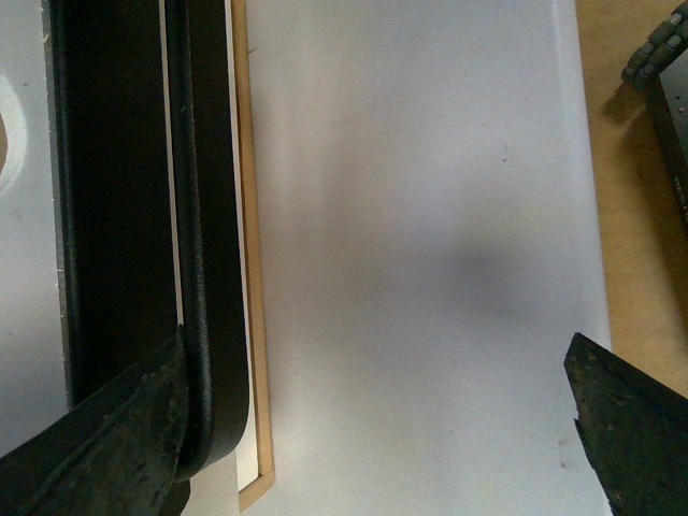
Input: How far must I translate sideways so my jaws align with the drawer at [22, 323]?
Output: Best guess: 0.082 m left.
